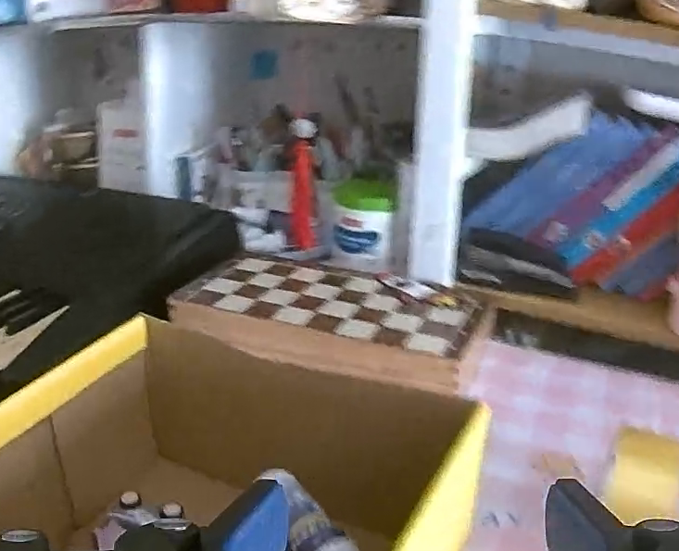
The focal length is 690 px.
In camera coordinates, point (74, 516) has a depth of 0.401 meters.
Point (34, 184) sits 0.935 meters from the camera.
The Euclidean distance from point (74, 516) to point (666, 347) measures 0.595 meters.
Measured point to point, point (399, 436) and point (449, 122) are 0.351 meters apart.
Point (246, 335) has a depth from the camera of 0.615 meters.
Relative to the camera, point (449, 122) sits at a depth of 0.630 meters.
